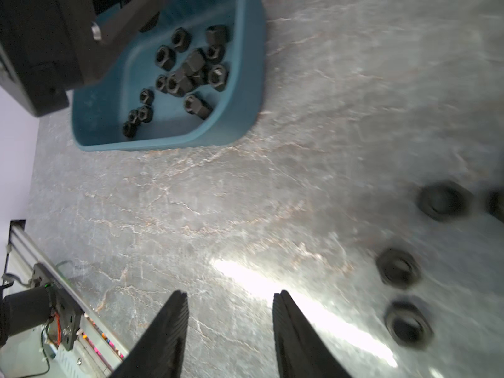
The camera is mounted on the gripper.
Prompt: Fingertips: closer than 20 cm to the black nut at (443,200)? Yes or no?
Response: yes

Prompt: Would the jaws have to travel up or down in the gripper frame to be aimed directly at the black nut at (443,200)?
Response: up

